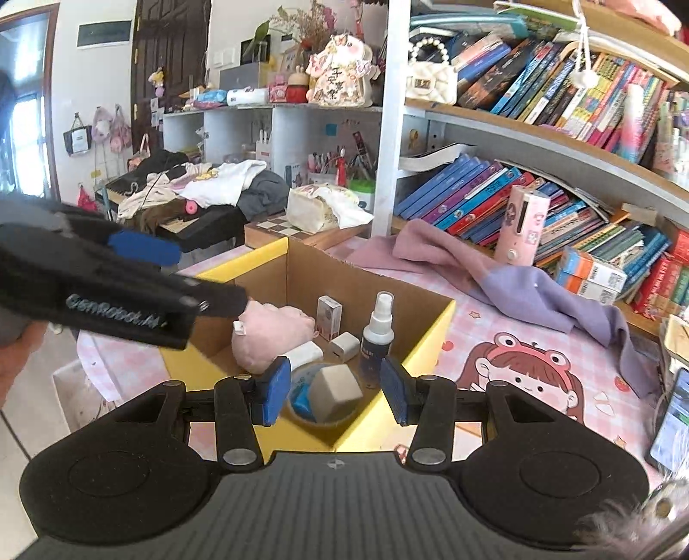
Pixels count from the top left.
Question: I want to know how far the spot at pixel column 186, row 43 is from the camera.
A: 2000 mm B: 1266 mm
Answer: B

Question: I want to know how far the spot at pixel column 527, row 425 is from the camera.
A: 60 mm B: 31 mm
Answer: A

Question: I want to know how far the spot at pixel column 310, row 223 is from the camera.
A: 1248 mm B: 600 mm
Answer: B

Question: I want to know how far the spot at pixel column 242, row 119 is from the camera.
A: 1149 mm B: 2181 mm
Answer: A

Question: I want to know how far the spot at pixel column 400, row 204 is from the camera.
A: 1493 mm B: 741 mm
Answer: B

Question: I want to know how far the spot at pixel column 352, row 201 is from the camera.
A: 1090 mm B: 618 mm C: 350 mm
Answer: B

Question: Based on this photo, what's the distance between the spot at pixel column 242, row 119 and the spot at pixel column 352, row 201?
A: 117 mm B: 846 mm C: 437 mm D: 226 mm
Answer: B

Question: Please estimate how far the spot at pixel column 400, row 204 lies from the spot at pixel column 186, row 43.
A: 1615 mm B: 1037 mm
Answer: A

